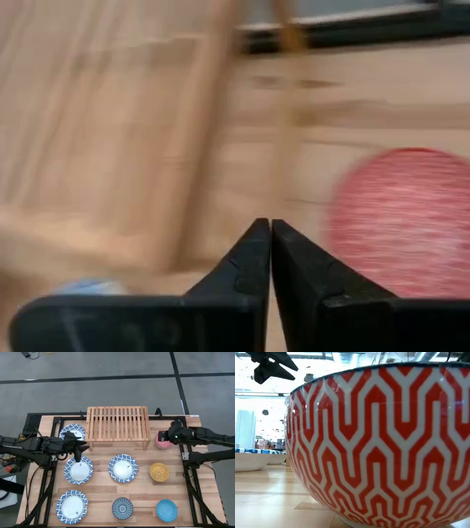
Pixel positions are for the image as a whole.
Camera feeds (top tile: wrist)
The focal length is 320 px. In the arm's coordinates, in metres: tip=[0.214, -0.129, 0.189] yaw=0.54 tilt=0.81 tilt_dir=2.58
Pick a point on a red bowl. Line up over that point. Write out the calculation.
Red bowl: pixel (423, 220)
Where the gripper would land: (351, 268)
Gap right in the image ≈ 0.065 m
Gap up in the image ≈ 0.038 m
Image right, in the arm's axes = (cos(yaw), sin(yaw)) = (cos(0.54), sin(0.54)) = (0.858, 0.514)
Image up, in the arm's axes = (-sin(yaw), cos(yaw)) = (-0.514, 0.858)
Move = gap right × image right + gap up × image up = 0.065 × (0.858, 0.514) + 0.038 × (-0.514, 0.858) = (0.036, 0.066) m
New position = tip + move = (0.214, -0.129) + (0.036, 0.066) = (0.250, -0.063) m
Length of the move = √(0.036² + 0.066²) = 0.075 m
Lined up before moving (within 0.02 m)? 0.075 ≥ 0.02, so no
